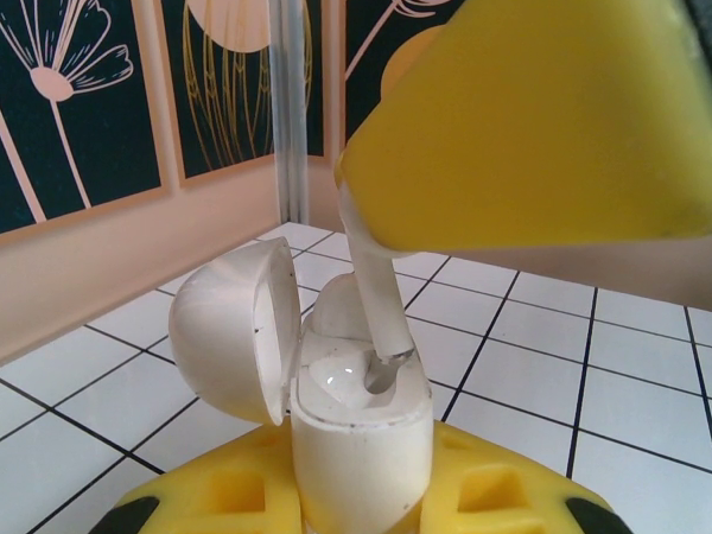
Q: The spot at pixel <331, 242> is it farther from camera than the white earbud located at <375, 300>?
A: yes
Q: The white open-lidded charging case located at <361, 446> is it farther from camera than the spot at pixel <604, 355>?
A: no
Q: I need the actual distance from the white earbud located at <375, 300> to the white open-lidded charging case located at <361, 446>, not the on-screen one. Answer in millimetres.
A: 23 millimetres
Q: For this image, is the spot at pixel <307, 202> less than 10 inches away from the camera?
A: no
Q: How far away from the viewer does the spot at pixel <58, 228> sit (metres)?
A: 0.513 metres
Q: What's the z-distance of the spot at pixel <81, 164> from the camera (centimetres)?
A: 52.2 centimetres
